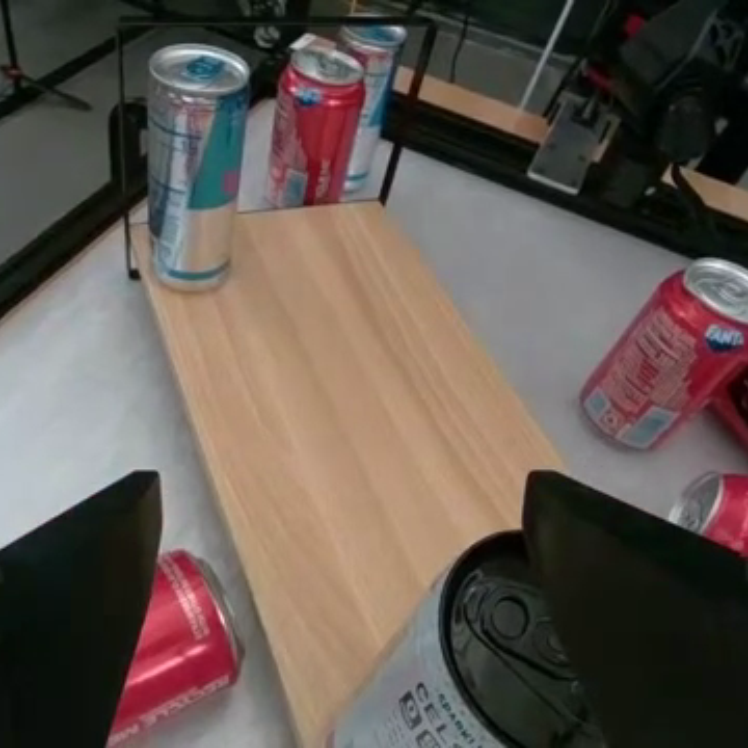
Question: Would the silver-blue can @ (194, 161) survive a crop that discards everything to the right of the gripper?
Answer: Yes

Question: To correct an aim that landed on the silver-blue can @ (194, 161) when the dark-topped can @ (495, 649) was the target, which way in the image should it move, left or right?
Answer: Right

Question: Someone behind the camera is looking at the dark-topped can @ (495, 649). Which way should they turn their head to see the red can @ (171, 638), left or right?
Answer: Left

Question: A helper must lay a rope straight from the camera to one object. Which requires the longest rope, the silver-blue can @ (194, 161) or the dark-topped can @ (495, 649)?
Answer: The silver-blue can

